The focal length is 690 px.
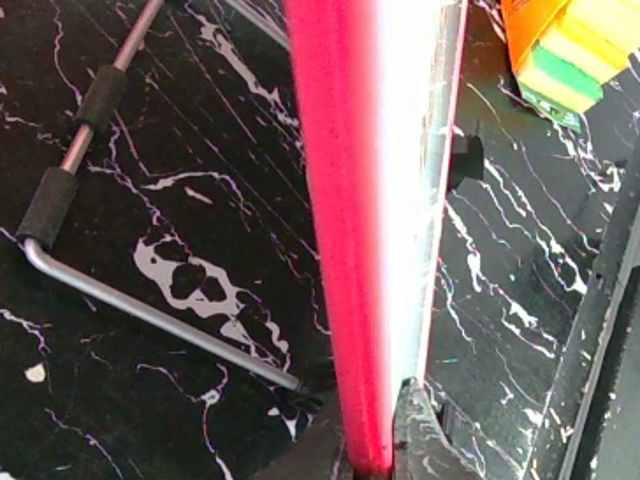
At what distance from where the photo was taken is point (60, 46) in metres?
0.26

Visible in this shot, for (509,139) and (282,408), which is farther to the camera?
(509,139)

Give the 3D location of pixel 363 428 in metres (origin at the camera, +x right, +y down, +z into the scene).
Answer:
(0.006, 0.026, 0.092)

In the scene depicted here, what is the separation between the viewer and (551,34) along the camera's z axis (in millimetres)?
423

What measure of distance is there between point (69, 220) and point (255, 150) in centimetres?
8.7

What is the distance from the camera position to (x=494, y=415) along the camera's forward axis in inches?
12.62

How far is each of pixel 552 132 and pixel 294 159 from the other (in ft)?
0.73

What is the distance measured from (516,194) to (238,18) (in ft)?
0.61

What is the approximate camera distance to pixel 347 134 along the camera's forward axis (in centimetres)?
5.9

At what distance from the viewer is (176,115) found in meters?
0.28

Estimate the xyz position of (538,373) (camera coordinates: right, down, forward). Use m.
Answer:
(0.117, 0.071, 0.352)

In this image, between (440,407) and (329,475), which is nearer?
(329,475)

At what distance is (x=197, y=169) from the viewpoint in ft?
0.90

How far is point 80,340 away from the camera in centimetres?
22.2

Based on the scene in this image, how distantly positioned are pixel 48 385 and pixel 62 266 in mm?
38

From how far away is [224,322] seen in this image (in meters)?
0.25

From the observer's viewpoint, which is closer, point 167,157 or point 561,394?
point 167,157

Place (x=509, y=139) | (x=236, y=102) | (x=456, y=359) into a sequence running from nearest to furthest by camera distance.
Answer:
(x=236, y=102) < (x=456, y=359) < (x=509, y=139)

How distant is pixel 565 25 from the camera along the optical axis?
0.42m

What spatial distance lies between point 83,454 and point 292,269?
0.11 metres

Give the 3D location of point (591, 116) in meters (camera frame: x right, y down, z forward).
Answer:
(0.198, -0.090, 0.496)

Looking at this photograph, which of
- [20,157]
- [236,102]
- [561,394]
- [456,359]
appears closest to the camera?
[20,157]

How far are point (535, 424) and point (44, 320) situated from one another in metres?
0.24
